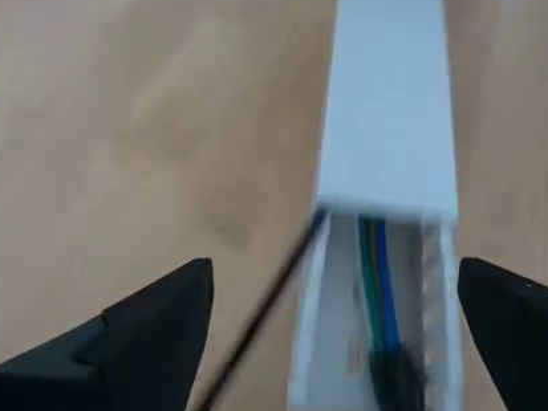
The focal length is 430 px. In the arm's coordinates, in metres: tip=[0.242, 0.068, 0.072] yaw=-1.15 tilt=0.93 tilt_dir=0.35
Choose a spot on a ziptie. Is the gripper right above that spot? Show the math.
Ziptie: pixel (254, 325)
Spot straight below the gripper: (313, 349)
Offset right in the image ≈ -0.024 m
Offset up in the image ≈ 0.008 m
Image right, in the arm's axes = (cos(yaw), sin(yaw)) = (cos(-1.15), sin(-1.15)) = (0.408, -0.913)
Image up, in the arm's axes = (-sin(yaw), cos(yaw)) = (0.913, 0.408)
Move = offset right · image right + offset up · image up = -0.024 · (0.408, -0.913) + 0.008 · (0.913, 0.408) = (-0.002, 0.025) m
Goal = tip + move = (0.242, 0.068) + (-0.002, 0.025) = (0.240, 0.093) m
Length of the move = √((-0.002)² + 0.025²) = 0.025 m
Lined up (within 0.02 m)? 0.025 ≥ 0.02, so no
